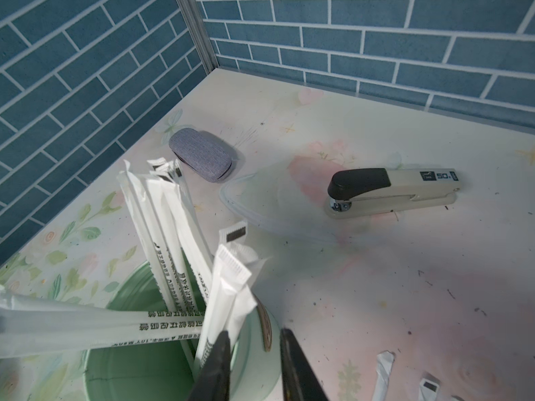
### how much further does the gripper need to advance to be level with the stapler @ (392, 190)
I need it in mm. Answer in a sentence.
The remaining forward travel before the fingers are even with the stapler @ (392, 190) is 192 mm.

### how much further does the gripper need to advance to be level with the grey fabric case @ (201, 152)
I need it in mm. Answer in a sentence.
The remaining forward travel before the fingers are even with the grey fabric case @ (201, 152) is 343 mm.

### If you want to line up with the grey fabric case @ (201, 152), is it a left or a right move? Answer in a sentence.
The lateral correction needed for the grey fabric case @ (201, 152) is to the left.

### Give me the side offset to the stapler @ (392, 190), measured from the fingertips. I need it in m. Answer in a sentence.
Lining my fingers up with the stapler @ (392, 190) takes a sideways move of 0.168 m right.

